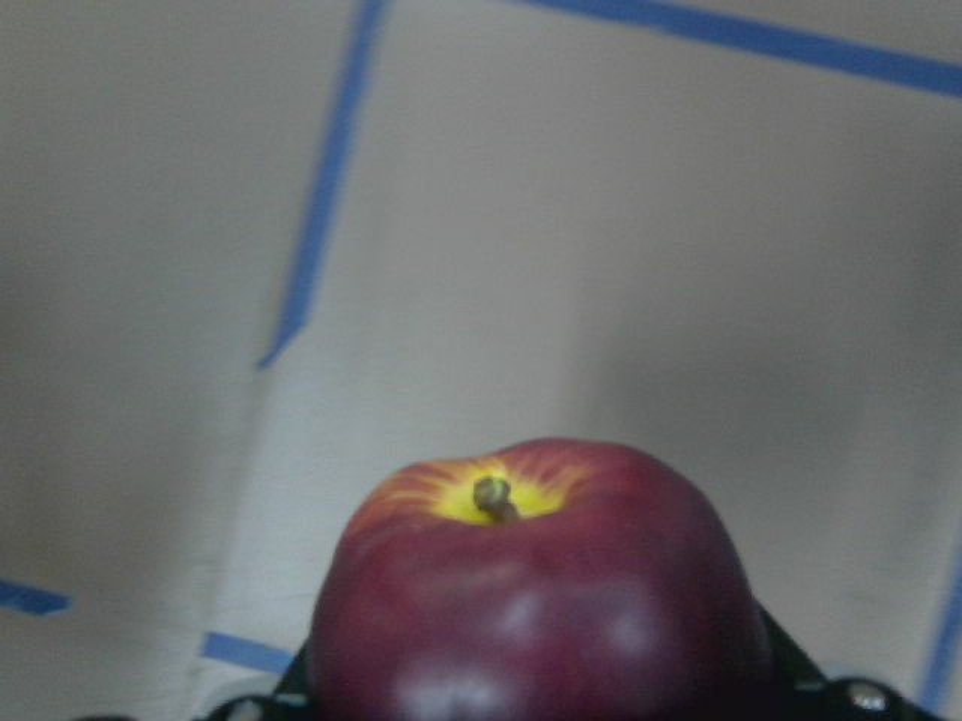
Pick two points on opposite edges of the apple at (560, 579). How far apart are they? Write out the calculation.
Real size: about 7.2 cm
Endpoints: (325, 579), (746, 579)
Size in the image = 746 - 325 = 421 px
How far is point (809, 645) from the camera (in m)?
0.246
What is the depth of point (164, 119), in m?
0.248
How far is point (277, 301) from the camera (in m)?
0.249
